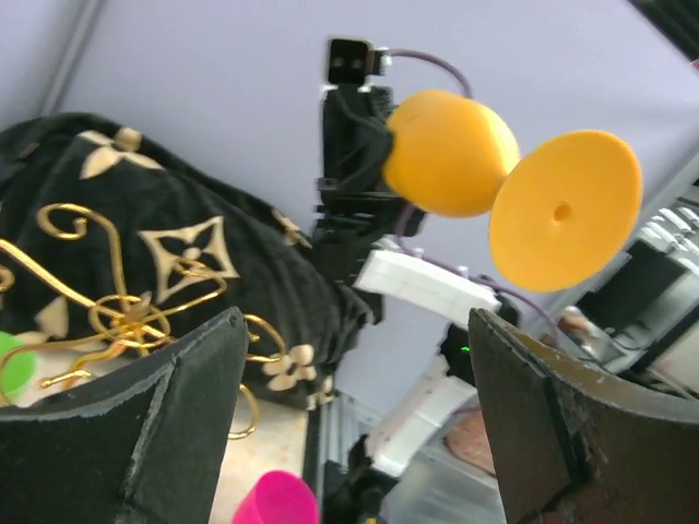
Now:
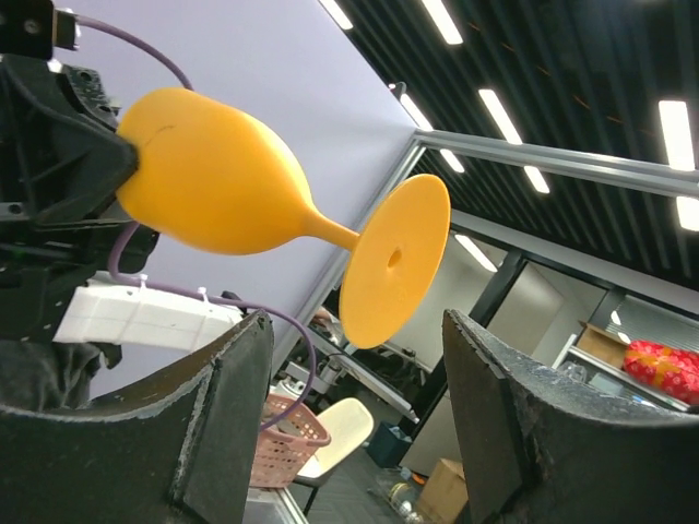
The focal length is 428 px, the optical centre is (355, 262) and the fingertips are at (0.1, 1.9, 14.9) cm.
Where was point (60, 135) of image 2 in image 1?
[360, 132]
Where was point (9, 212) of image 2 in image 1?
[325, 184]
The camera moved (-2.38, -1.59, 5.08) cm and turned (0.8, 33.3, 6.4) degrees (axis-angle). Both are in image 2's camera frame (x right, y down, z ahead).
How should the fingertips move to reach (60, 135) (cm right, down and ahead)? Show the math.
Match in image 1: (360, 132)
Lens distortion: too large to triangulate
Estimated depth ≈ 24.1 cm
Right of the camera ≈ -16.8 cm
Down from the camera ≈ -7.2 cm
From the fingertips = (right, down, depth) - fingertips = (-16.8, -7.2, 24.1) - (0.1, 1.9, 14.9) = (-16.9, -9.1, 9.2) cm
Between the fingers? no
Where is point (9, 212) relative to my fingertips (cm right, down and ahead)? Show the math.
Match in image 1: (325, 184)
Lens distortion: too large to triangulate
Estimated depth ≈ 23.6 cm
Right of the camera ≈ -19.4 cm
Down from the camera ≈ -2.8 cm
From the fingertips = (right, down, depth) - fingertips = (-19.4, -2.8, 23.6) - (0.1, 1.9, 14.9) = (-19.5, -4.7, 8.7) cm
Between the fingers? no
